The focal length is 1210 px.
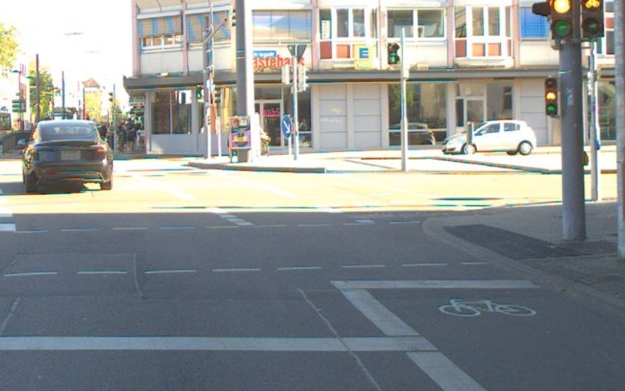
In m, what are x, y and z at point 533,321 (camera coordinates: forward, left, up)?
(9.32, -1.65, -0.89)

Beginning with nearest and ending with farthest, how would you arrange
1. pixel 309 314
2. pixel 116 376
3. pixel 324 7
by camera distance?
pixel 116 376, pixel 309 314, pixel 324 7

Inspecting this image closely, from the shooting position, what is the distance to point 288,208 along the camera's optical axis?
2050 centimetres

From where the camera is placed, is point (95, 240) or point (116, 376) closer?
point (116, 376)

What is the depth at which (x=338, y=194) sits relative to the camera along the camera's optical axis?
2384 cm

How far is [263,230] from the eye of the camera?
54.3 ft

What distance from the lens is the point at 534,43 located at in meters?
60.7

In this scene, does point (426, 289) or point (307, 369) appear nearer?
point (307, 369)

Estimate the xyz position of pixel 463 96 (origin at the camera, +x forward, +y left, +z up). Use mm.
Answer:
(60098, -7378, 4630)

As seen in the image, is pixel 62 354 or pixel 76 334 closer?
pixel 62 354

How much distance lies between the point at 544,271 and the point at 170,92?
49.6 m

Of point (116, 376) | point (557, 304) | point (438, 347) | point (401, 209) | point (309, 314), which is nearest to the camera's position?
point (116, 376)

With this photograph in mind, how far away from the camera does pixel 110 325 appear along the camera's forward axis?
8.78m

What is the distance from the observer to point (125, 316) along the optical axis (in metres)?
9.19

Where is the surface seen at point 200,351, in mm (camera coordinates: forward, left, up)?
(7799, 720, -947)

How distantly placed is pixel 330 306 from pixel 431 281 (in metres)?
1.76

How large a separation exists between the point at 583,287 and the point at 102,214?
1023cm

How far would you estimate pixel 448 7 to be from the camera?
59588mm

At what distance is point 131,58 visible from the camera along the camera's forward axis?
60945 millimetres

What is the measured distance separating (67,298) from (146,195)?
14.0 m

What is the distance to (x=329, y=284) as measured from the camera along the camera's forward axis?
1123 cm

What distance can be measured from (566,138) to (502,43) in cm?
561

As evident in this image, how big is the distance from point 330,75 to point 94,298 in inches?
1889
